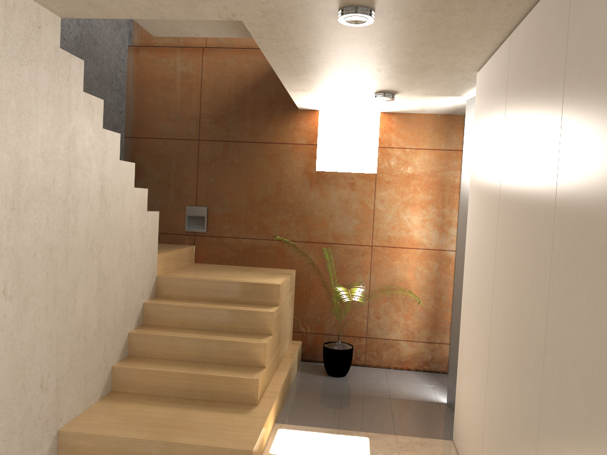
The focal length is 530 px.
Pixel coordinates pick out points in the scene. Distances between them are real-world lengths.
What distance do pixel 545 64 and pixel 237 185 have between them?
11.8 feet

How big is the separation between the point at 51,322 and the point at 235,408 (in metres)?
1.30

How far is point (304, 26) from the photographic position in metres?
2.78

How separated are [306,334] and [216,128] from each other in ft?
7.44

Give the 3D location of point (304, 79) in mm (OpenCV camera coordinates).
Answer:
(7, -1115, 3963)

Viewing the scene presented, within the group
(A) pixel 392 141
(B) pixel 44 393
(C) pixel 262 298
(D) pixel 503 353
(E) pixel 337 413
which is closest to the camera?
(D) pixel 503 353

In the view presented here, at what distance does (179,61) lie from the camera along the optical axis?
533cm

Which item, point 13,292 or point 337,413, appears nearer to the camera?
point 13,292

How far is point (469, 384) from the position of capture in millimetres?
3169

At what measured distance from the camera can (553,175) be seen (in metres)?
1.96

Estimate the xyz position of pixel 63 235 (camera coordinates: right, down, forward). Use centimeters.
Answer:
(-136, 5, 299)

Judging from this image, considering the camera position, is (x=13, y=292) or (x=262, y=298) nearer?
(x=13, y=292)

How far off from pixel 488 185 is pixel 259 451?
2.06 metres

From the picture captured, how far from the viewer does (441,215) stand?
5.11 meters

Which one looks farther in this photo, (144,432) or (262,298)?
(262,298)

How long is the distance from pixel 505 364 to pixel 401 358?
111 inches

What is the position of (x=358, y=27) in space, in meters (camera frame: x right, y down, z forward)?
(0.29, -1.05, 2.75)

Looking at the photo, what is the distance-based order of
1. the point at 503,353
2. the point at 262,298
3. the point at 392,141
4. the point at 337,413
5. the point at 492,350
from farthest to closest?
the point at 392,141 > the point at 262,298 > the point at 337,413 > the point at 492,350 > the point at 503,353

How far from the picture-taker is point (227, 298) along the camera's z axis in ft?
14.3

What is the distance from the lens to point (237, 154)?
531cm

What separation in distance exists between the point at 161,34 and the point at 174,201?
1.86m

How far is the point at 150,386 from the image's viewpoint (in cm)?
366

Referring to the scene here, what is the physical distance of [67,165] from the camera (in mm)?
2993
